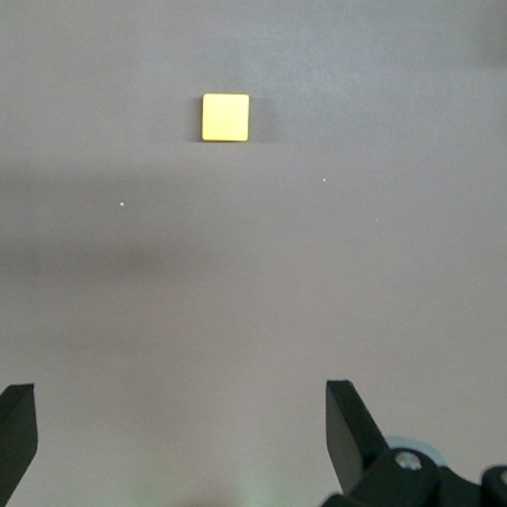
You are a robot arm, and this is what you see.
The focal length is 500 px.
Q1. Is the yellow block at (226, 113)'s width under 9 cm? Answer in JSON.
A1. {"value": true}

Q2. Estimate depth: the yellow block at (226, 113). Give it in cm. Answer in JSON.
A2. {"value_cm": 53.3}

